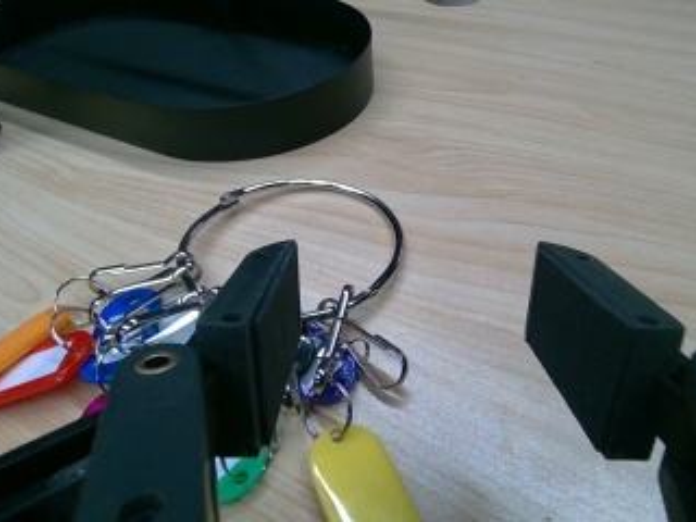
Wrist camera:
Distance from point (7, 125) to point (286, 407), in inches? 10.3 in
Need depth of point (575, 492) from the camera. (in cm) 12.2 cm
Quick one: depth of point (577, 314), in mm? 81 mm
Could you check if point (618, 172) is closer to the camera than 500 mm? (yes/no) Yes
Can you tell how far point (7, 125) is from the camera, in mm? 287 mm
